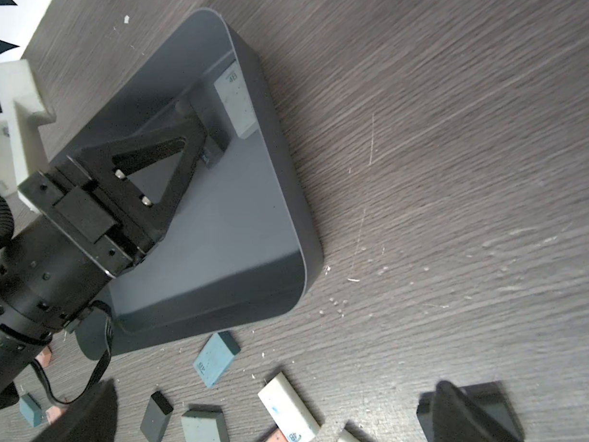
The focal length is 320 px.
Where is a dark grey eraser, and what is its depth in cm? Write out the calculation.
Position in the image: (159, 408)
Opposite edges: (148, 441), (164, 396)
Span in the image = sqrt((164 - 148)^2 + (441 - 396)^2) = 48 px
True span: about 5.0 cm
Distance from the camera = focal length * true span / span in the image = 320 * 5.0 / 48 = 33.3 cm
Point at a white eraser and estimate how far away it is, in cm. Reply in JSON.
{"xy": [297, 424], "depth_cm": 22.9}
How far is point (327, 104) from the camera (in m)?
0.21
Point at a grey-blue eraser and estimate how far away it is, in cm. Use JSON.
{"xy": [220, 350], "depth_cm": 26.4}
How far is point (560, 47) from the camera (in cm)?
14.7
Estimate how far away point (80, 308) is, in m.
0.19
